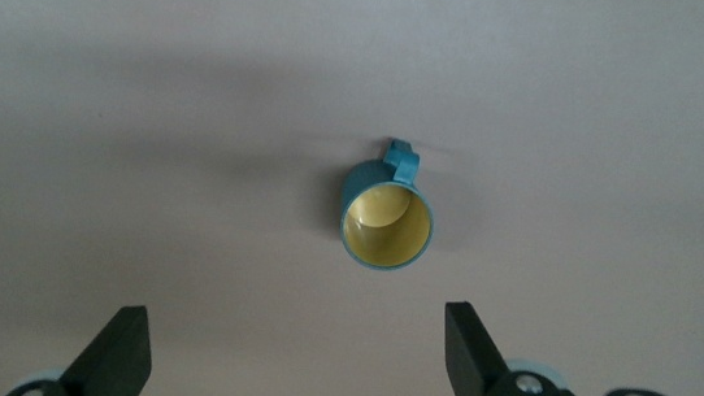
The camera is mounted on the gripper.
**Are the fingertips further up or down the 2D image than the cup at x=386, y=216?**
down

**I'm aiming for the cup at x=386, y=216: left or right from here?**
right

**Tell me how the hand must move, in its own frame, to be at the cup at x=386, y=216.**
7.1 centimetres right, 7.7 centimetres down, 36.4 centimetres forward

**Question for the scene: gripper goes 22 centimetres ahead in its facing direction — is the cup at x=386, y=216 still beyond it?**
yep

